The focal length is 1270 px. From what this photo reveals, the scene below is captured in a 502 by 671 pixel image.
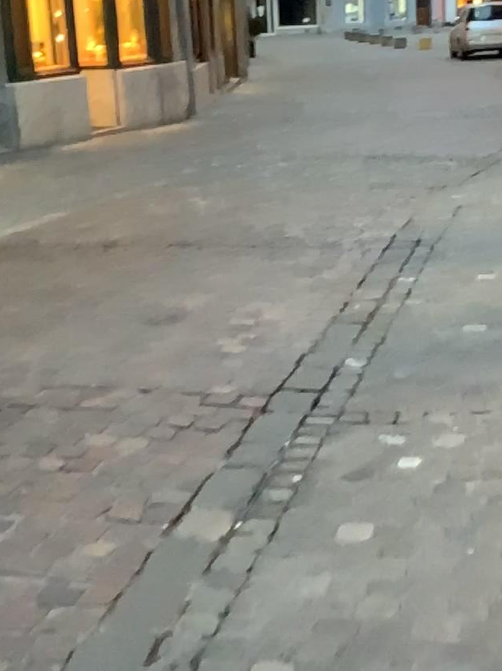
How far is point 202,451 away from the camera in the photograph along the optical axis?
3.87 metres

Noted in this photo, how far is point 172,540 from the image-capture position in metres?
3.24

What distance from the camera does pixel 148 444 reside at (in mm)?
3922

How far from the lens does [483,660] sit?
254cm

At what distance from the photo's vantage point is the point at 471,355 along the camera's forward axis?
4.71m

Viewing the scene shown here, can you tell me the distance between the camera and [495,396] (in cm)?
420
